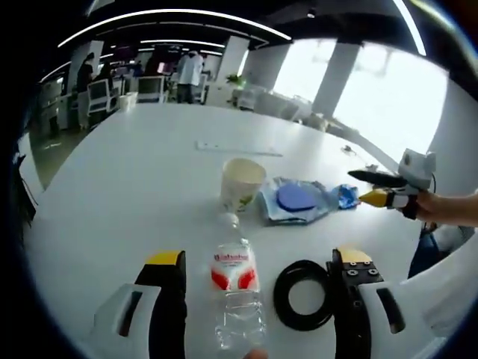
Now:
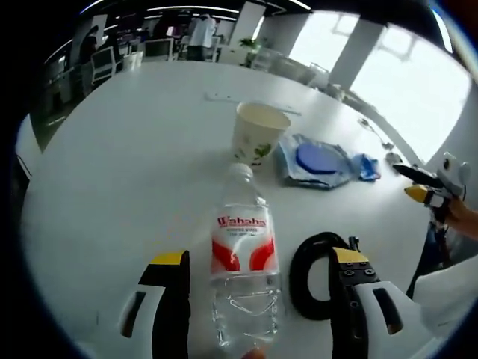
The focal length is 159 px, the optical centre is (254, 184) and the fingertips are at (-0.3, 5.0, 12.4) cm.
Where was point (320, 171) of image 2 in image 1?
[298, 209]
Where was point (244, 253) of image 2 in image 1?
[234, 277]
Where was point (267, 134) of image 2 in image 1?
[247, 187]
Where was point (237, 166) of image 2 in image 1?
[225, 216]
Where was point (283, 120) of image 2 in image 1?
[261, 173]
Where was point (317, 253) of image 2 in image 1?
[297, 277]
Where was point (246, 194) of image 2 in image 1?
[232, 236]
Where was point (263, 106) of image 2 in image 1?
[244, 161]
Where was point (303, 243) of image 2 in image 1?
[285, 269]
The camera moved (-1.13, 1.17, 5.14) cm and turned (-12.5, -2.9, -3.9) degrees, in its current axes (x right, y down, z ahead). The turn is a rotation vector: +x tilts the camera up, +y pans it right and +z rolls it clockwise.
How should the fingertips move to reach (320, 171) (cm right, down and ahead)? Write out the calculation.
Same point in image 1: (298, 209)
Lens distortion: too large to triangulate
Depth by eye: about 26.8 cm
Right of the camera: about 11.8 cm
Down from the camera: about -2.3 cm
Offset = (right, down, depth) - fingertips = (11.8, -2.3, 26.8) - (-0.3, 5.0, 12.4) = (12.1, -7.3, 14.4) cm
Would closing now pinch that exact spot? no
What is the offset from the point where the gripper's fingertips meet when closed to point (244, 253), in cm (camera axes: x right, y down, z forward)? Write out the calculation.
Same point in image 1: (234, 277)
Lens distortion: too large to triangulate
Depth by eye: about 9.9 cm
Right of the camera: about -0.6 cm
Down from the camera: about 4.5 cm
Offset = (right, down, depth) - fingertips = (-0.6, 4.5, 9.9) - (-0.3, 5.0, 12.4) = (-0.3, -0.5, -2.5) cm
Would closing now pinch that exact spot? maybe
